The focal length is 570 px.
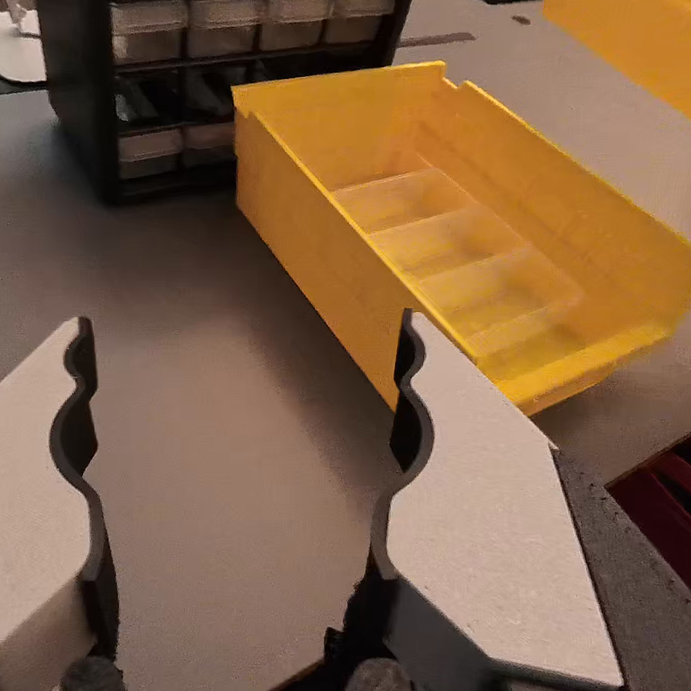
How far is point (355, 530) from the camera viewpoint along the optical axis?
32.9 centimetres

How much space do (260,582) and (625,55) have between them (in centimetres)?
44.3

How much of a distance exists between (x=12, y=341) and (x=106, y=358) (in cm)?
6.3

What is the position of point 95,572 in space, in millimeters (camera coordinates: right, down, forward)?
(-32, 29, 66)

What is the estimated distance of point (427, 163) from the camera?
21.20 inches

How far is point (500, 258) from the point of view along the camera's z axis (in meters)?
0.468

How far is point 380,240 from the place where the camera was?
0.460 m

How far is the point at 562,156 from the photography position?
0.470 metres

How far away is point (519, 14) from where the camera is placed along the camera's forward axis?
1.070 m

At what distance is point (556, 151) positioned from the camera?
0.472 m

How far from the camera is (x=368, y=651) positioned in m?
0.288

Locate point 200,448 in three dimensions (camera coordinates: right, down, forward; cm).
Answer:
(-9.2, 6.4, 33.5)

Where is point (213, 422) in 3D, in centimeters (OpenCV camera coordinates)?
(-8.6, 4.9, 34.9)

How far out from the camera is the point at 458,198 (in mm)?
526
